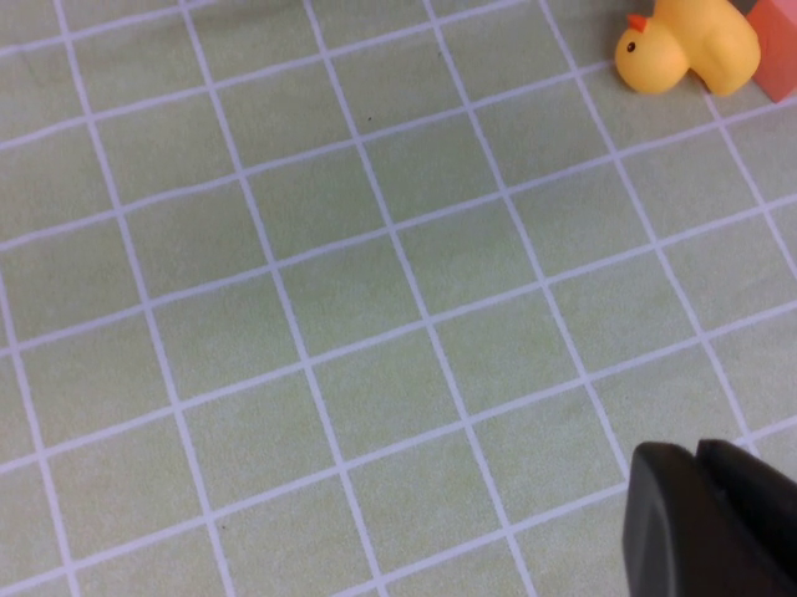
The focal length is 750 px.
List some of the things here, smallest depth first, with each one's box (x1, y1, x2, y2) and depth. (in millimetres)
yellow rubber duck: [615, 0, 761, 96], 287 mm
red block: [747, 0, 797, 102], 296 mm

